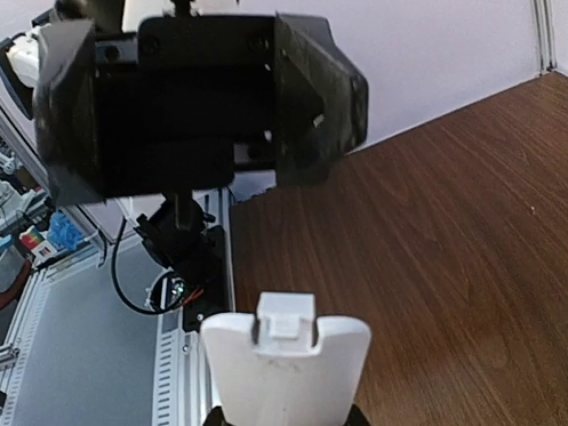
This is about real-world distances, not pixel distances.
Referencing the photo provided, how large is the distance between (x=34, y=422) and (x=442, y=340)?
2.011 ft

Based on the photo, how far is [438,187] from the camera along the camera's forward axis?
0.519m

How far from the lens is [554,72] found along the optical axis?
1.964 ft

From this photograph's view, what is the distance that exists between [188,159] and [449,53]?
2.158ft

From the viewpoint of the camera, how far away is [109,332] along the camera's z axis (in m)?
0.566

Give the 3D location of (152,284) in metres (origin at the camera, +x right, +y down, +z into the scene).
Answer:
(-0.218, 0.119, 0.611)

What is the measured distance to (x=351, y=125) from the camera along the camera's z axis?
0.275 feet

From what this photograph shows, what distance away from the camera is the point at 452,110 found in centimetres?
69.8

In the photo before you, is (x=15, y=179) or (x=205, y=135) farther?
(x=15, y=179)

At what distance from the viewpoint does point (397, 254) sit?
46.8 centimetres

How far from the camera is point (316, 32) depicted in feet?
0.362

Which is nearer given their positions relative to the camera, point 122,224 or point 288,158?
point 288,158

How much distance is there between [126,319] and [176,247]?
0.625 feet

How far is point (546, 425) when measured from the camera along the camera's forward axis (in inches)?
9.92

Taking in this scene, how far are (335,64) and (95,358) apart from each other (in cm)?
60.4

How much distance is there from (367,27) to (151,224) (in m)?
0.459

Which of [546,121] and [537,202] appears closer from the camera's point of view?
[537,202]

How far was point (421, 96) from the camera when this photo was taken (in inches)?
26.43

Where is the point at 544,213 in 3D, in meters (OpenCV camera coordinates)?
(0.325, -0.001, 0.410)

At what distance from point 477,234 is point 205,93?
402mm

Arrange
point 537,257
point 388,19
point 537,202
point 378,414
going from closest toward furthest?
point 378,414 → point 537,257 → point 537,202 → point 388,19

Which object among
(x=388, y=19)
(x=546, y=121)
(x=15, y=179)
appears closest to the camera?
(x=546, y=121)

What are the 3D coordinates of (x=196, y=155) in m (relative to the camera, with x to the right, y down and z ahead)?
(-0.033, -0.022, 0.143)
